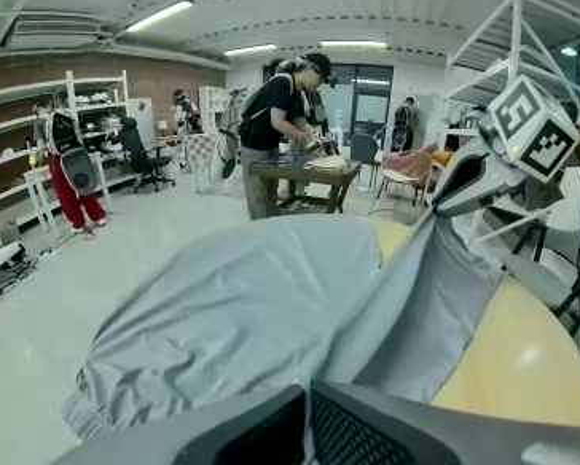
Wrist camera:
In this picture, how far from the camera is point (148, 325) in feet? 0.7
What's the depth to point (126, 129) in feet? 10.8
Of the two, point (381, 241) and point (387, 196), which one is farther back? point (387, 196)
